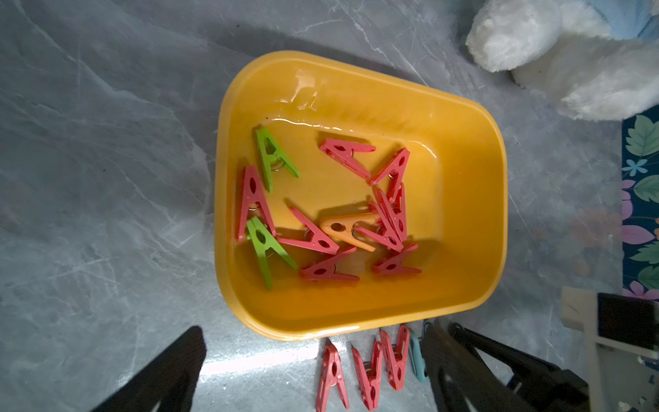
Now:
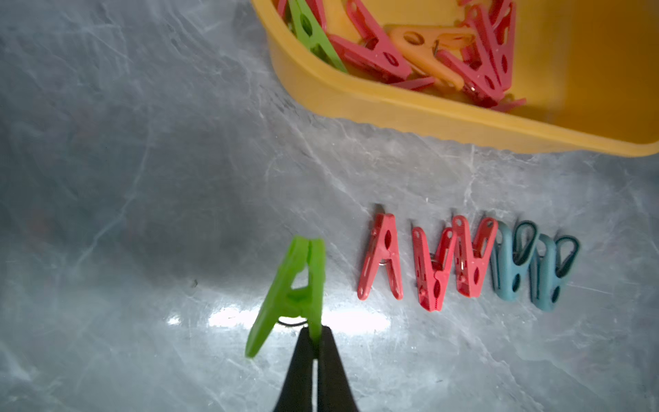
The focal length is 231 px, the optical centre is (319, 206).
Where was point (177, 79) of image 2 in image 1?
[159, 288]
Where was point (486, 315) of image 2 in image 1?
[411, 393]
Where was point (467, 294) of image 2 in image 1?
[395, 388]
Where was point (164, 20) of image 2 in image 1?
[146, 244]
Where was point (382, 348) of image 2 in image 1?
out of view
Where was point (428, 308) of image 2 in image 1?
[369, 408]
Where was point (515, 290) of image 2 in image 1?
[426, 376]
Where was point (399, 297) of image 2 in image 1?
[347, 407]
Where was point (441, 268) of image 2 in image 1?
[375, 374]
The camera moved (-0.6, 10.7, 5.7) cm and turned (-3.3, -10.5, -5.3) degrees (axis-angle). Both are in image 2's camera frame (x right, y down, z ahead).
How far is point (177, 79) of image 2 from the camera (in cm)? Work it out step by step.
Same point in image 1: (159, 288)
Lens distortion: small, but non-square pixels can throw off triangulation
Depth ≈ 13.6 cm
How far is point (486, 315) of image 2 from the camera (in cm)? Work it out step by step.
Same point in image 1: (411, 393)
Lens distortion: small, but non-square pixels can throw off triangulation
Depth ≈ 18.5 cm
